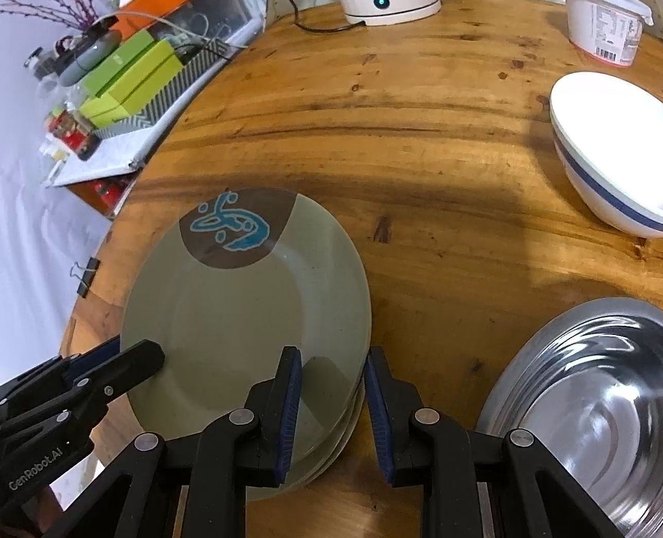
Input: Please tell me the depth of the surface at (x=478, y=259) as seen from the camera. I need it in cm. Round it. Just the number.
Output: 16
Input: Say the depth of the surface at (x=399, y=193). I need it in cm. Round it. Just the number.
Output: 19
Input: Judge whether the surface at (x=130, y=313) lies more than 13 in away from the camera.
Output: Nope
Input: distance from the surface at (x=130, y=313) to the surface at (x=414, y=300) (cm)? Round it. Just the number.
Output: 17
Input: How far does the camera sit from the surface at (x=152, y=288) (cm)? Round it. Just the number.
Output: 17
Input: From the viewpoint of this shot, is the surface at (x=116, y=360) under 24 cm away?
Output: Yep
